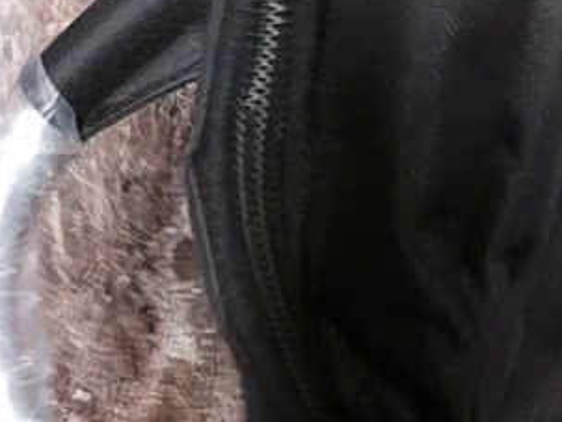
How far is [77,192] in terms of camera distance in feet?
0.752

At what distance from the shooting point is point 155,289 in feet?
0.779

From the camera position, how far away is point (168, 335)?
23.9 cm

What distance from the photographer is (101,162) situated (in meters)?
0.232

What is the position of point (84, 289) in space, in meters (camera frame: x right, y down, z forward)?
(-0.073, 0.029, 0.229)

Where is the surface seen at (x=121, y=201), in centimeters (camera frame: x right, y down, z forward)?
(-6.0, -0.4, 23.4)

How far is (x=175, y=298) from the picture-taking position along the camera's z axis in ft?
0.786

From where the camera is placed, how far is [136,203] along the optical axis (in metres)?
0.236

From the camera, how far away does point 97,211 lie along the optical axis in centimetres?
23.2

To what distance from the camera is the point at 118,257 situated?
23.4cm

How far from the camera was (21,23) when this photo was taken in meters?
0.223

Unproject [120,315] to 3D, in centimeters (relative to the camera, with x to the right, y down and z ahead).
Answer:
(-6.1, 3.9, 23.3)
